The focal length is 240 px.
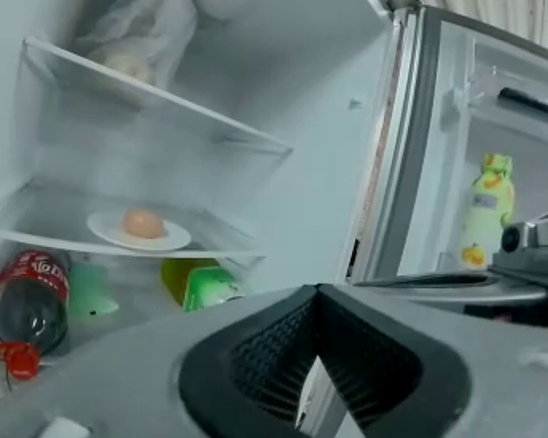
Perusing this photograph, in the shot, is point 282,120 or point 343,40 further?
point 282,120

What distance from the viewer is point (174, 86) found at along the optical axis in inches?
19.68

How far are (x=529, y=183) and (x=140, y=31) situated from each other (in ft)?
1.98

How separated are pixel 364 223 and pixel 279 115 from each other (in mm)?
289

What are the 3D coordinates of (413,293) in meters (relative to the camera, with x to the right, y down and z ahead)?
(0.068, 0.041, 0.109)

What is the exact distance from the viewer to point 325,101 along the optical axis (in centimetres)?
37.0

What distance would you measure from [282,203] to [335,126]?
0.534ft

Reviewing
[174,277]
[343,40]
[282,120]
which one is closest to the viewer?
[343,40]

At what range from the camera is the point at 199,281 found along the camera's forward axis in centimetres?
44.6

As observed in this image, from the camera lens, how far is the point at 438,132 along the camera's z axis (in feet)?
0.79

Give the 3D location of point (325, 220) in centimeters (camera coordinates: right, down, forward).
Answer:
(7.7, 0.4, 35.9)

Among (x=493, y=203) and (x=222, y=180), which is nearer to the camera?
(x=493, y=203)

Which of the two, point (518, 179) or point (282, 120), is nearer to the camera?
point (518, 179)

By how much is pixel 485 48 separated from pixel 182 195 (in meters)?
0.68

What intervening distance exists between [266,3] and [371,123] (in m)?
0.27

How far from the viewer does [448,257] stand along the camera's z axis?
0.23 meters

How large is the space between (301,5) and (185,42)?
20.7 cm

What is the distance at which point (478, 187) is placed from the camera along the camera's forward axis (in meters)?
0.20

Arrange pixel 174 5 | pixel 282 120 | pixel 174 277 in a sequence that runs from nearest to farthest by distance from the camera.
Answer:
pixel 174 5, pixel 282 120, pixel 174 277

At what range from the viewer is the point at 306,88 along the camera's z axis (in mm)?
407

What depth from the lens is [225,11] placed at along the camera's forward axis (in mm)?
330

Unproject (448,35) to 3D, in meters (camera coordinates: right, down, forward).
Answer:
(0.241, -0.255, 0.219)

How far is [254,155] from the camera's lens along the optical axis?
1.660 ft
